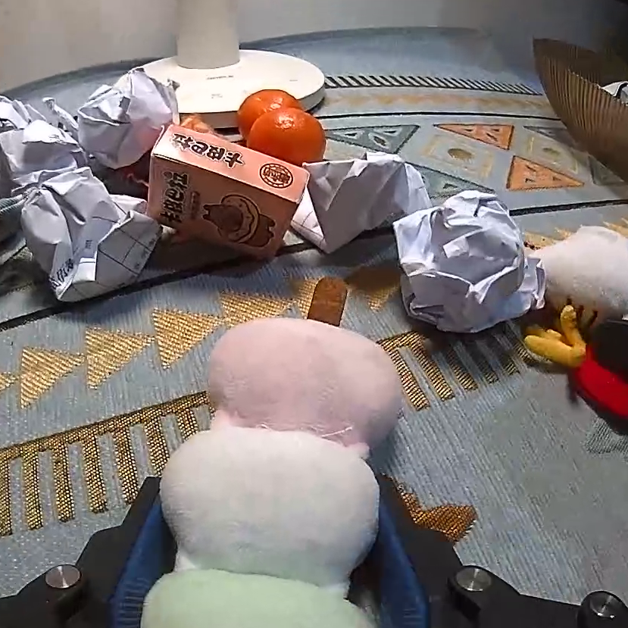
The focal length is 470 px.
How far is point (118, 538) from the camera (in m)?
0.091
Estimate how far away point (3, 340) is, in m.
0.164
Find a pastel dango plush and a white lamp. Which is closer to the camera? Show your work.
Pastel dango plush: pixel (251, 500), depth: about 9.7 cm
White lamp: pixel (214, 73), depth: about 30.0 cm
Comparison: 9.7 < 30.0
Closer: pastel dango plush
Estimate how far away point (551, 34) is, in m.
0.409
